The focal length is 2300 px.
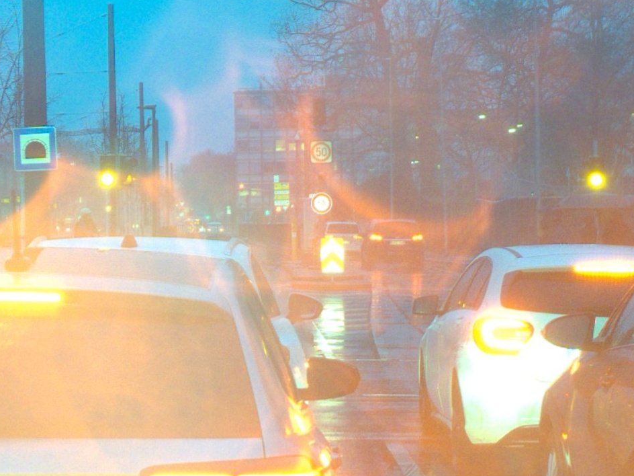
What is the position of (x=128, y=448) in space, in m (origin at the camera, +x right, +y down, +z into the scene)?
(-0.43, 0.47, 5.19)

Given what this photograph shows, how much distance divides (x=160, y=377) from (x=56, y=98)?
26.8 m

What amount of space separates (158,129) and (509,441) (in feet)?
61.1

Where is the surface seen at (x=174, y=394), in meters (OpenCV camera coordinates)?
(-0.32, 0.35, 5.16)

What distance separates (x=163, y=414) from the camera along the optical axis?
17.0 feet

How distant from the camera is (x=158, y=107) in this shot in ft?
104

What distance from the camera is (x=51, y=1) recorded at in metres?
31.6

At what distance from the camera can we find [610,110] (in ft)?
45.2

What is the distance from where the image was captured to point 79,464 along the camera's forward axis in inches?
203

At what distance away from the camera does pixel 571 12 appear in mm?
13675

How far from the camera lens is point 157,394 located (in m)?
5.17

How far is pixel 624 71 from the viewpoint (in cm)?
1380

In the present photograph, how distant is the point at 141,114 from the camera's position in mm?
31777

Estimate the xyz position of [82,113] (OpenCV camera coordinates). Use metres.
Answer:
(-3.23, -1.70, 31.72)
